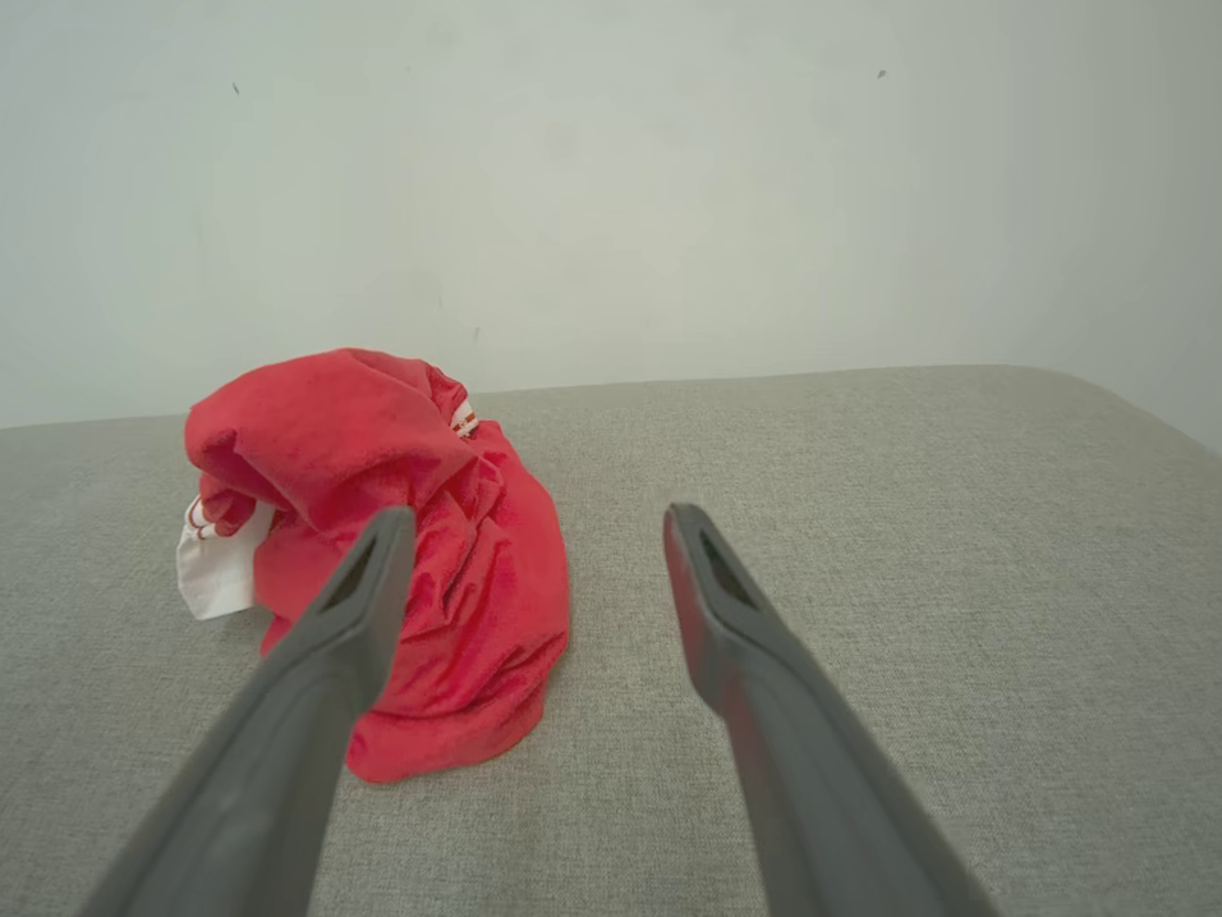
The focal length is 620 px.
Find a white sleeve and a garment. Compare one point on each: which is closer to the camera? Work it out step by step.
White sleeve: pixel (210, 558), depth ≈ 24.2 cm
Garment: pixel (340, 436), depth ≈ 20.0 cm
Depths: 20.0 < 24.2
Closer to the camera: garment
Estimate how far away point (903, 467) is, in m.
0.34
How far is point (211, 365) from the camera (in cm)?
70.7
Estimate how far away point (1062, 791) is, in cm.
19.0
